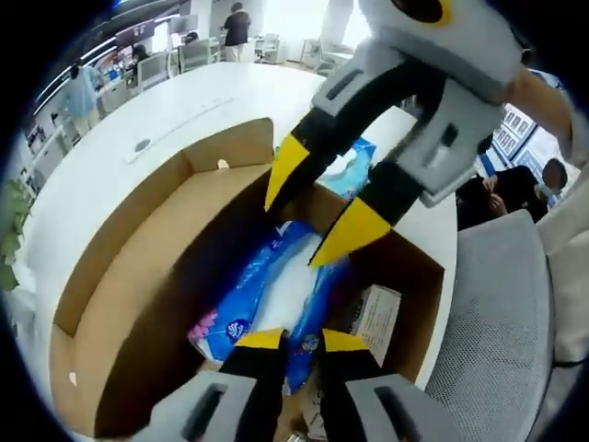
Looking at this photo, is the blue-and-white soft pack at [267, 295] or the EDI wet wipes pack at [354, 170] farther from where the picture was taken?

The EDI wet wipes pack

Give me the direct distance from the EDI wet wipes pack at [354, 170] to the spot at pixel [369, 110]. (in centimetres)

14.8 centimetres

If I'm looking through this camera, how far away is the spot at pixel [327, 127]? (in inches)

3.5 inches

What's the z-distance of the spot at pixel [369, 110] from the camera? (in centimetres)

8.2 centimetres

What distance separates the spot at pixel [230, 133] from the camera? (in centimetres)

14.7 centimetres

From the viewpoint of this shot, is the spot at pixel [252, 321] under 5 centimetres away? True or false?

False

